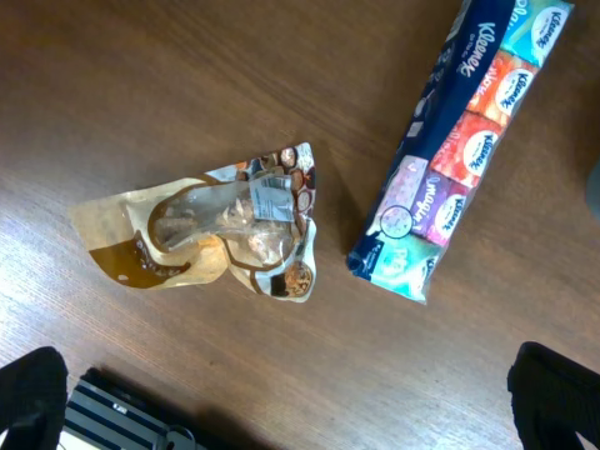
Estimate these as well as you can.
How far to the side of the end effector does the brown snack pouch lie?
Answer:
8.5 cm left
If the end effector travels 60 cm straight along where it's pointed, does it stop short of the brown snack pouch?
Answer:
no
